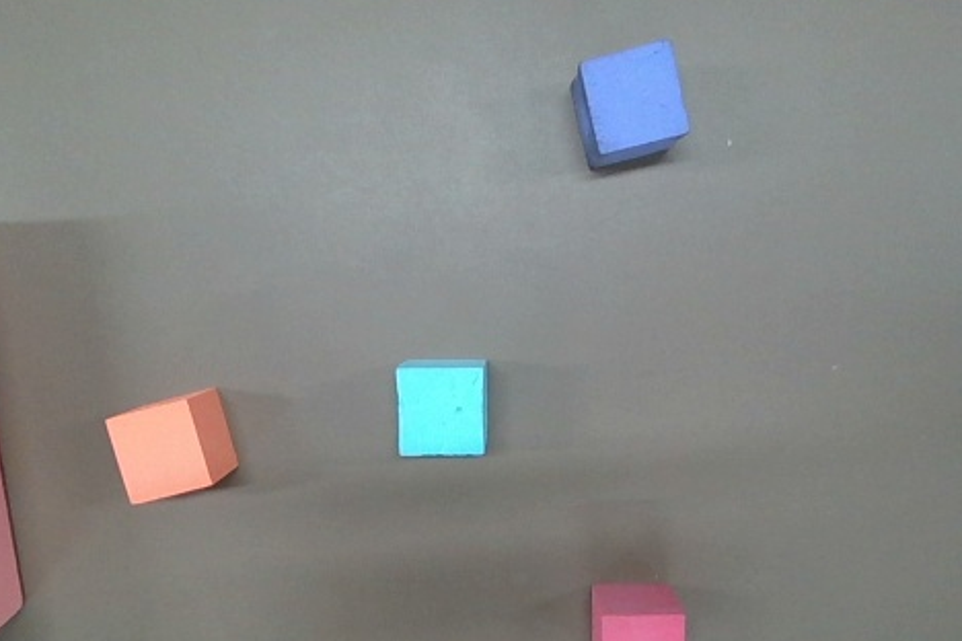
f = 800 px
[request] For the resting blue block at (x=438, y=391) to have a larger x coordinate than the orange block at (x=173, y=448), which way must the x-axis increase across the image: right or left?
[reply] right
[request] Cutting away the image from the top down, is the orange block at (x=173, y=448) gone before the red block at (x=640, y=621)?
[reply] yes
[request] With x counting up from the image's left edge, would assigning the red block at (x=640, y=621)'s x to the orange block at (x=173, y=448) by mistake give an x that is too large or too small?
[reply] too large
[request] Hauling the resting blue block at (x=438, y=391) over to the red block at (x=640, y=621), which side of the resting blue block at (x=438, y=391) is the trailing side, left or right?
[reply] left
